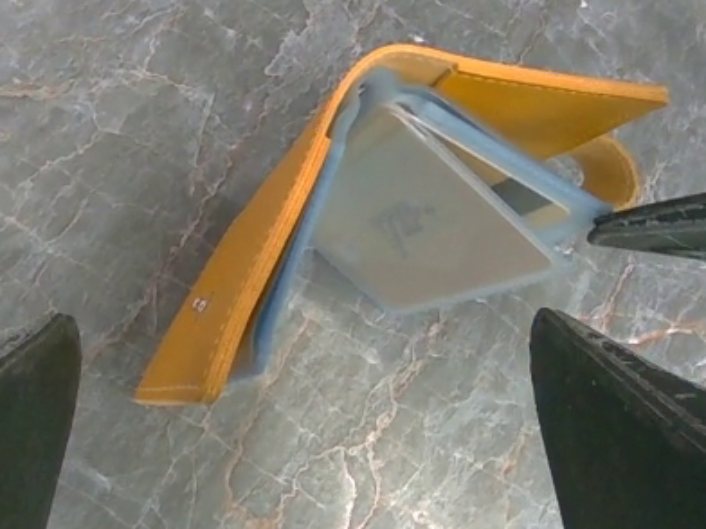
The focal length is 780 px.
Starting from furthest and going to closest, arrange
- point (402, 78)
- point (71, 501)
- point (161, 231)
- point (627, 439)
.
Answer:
1. point (161, 231)
2. point (71, 501)
3. point (402, 78)
4. point (627, 439)

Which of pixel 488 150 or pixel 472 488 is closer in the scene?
pixel 488 150

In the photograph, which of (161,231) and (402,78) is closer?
(402,78)

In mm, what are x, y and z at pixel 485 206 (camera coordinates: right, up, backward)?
(30, 14, -183)

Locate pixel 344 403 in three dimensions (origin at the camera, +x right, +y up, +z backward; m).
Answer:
(-0.003, -0.045, -0.254)

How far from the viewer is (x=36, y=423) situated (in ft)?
0.404

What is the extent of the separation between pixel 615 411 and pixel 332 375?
0.494ft

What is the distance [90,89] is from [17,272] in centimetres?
6.4

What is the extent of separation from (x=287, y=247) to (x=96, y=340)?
0.337 ft

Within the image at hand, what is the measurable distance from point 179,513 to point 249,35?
159mm

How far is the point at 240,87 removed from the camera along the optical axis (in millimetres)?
263

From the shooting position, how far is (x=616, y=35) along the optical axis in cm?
32.0

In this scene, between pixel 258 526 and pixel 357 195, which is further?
pixel 258 526

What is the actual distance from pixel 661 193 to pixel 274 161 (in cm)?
15.6

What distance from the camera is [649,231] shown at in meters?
0.173

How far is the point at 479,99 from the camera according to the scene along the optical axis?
0.589 feet

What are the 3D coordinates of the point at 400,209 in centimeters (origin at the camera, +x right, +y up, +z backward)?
(1.2, 1.4, -20.0)

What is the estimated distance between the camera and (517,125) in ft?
0.632

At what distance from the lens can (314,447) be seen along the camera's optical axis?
0.248 m

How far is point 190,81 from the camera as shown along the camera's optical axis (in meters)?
0.257

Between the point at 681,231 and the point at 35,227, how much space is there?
17.9 centimetres

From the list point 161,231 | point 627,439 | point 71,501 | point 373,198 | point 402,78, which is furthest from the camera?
point 161,231

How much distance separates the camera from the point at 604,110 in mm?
190
